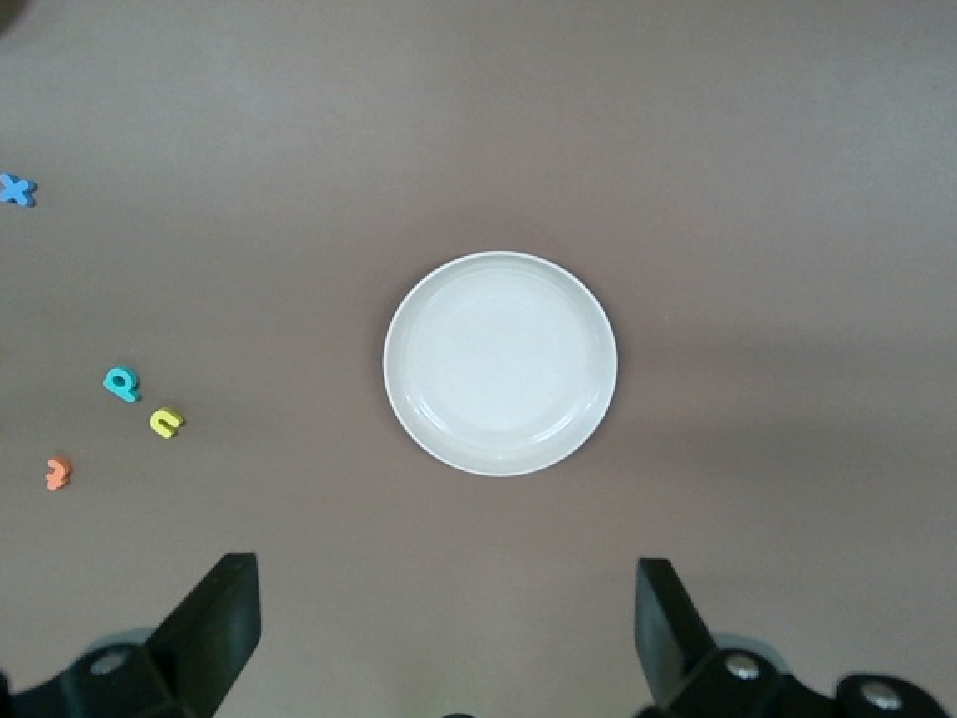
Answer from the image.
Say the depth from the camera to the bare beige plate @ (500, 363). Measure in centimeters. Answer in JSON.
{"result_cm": 56.8}
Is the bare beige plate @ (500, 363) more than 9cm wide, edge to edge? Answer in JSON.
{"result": true}
